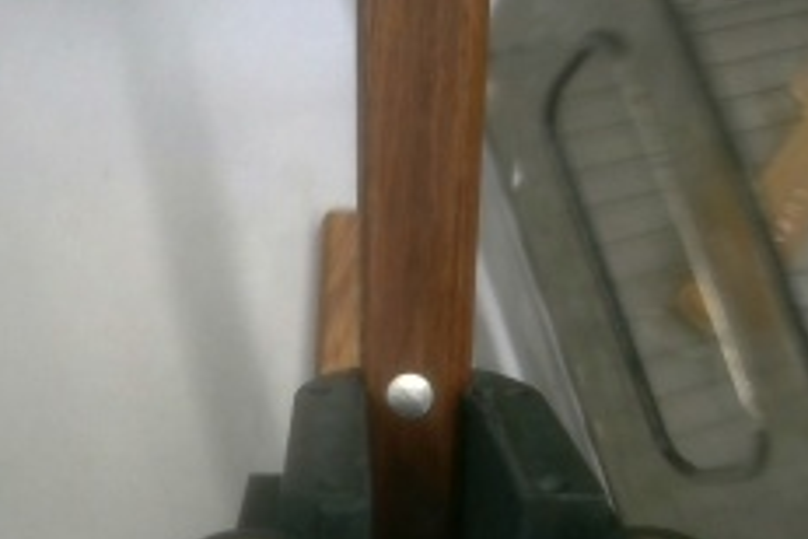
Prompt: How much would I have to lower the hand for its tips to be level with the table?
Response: The tips are 6.6 cm up.

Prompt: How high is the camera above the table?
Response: It's 17.6 cm up.

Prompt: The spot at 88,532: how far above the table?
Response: It's 0.0 cm up.

